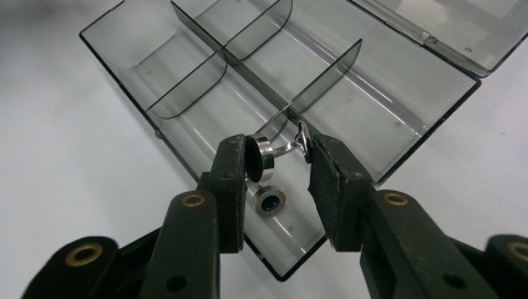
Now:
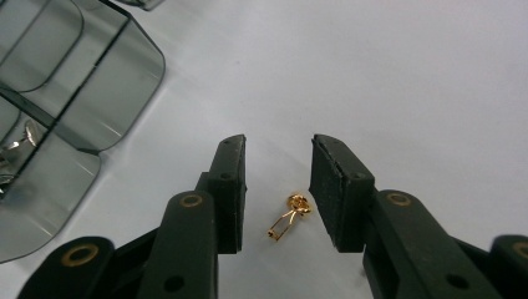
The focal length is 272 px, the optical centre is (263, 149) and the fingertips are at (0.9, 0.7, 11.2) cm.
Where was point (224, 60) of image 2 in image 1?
[488, 128]
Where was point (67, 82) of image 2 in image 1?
[324, 114]
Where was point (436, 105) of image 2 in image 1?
out of view
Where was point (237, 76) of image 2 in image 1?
[502, 146]
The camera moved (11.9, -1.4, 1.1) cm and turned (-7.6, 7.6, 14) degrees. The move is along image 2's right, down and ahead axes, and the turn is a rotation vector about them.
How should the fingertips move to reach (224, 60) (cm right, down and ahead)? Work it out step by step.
Match in image 1: (488, 128)
Lens distortion: small
With the camera's turn undone = (488, 128) rotated by (7.6, -7.6, -14) degrees = (424, 48)
Parallax in x = 424 - 224 = 200 px
Pixels from centre = 424 - 263 = 161 px
Depth = (focal length · move right - pixels from centre · move ahead) / parallax = (272 · 11.9 - 161 · 1.1) / 200 = (3236.8 - 177.1) / 200 = 3059.7 / 200 = 15.3 cm
Right of the camera = (x - centre x) · depth / focal length = (224 - 263) · 15.3 / 272 = -2.2 cm
Down from the camera = (y - centre y) · depth / focal length = (60 - 149) · 15.3 / 272 = -5.0 cm
Offset = (right, down, depth) - fingertips = (-2.2, -5.0, 15.3) - (0.9, 0.7, 11.2) = (-3.1, -5.7, 4.1) cm
Between the fingers? no
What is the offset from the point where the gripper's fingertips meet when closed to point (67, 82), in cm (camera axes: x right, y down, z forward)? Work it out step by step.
Match in image 1: (324, 114)
Lens distortion: small
With the camera's turn undone = (324, 114) rotated by (7.6, -7.6, -14) degrees = (274, 68)
Parallax in x = 274 - 67 = 207 px
Pixels from centre = 274 - 263 = 11 px
Depth = (focal length · move right - pixels from centre · move ahead) / parallax = (272 · 11.9 - 11 · 1.1) / 207 = (3236.8 - 12.1) / 207 = 3224.7 / 207 = 15.6 cm
Right of the camera ≈ -11.4 cm
Down from the camera ≈ -3.9 cm
Offset = (right, down, depth) - fingertips = (-11.4, -3.9, 15.6) - (0.9, 0.7, 11.2) = (-12.3, -4.6, 4.4) cm
Between the fingers? no
